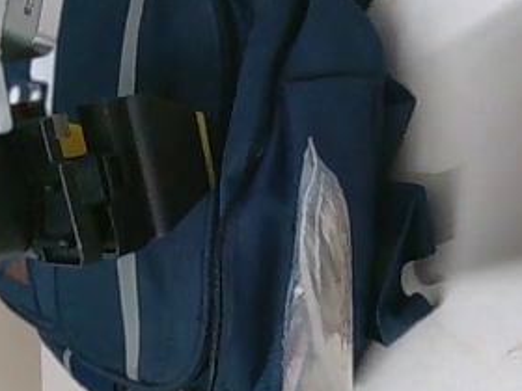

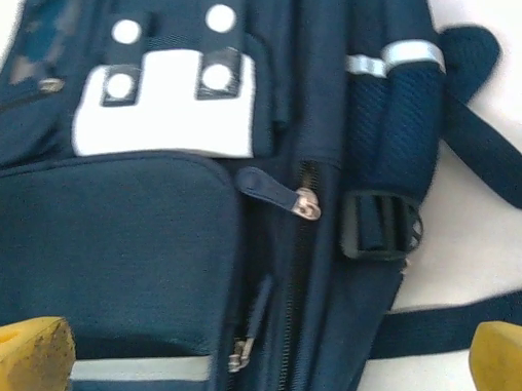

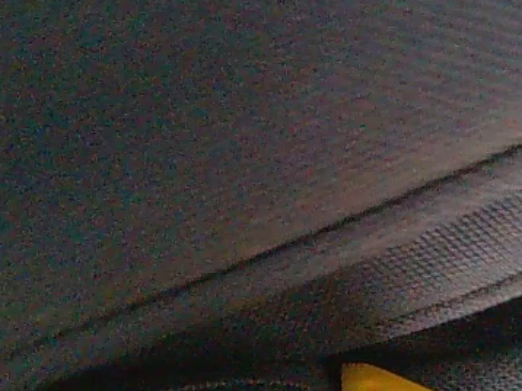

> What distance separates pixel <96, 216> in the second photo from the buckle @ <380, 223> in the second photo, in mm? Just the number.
147
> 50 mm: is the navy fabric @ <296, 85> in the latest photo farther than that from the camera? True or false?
true
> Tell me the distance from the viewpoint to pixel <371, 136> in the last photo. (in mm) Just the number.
66
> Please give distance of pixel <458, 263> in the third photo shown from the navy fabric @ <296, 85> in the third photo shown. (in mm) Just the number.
35
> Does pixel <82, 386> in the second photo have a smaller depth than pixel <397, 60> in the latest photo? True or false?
false
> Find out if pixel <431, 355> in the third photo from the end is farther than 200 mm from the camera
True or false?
true
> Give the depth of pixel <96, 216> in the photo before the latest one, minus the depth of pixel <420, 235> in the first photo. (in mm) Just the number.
-88
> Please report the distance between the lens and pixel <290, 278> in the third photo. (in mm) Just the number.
71
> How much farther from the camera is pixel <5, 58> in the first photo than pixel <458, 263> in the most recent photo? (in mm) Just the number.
232
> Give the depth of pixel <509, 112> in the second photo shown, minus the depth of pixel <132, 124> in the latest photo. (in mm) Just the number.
189
